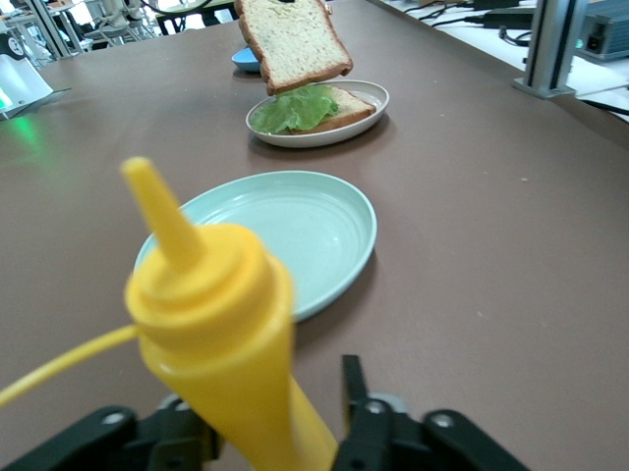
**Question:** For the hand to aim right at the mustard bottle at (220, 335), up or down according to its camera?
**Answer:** up

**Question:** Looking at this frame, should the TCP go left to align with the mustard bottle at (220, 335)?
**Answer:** Yes.

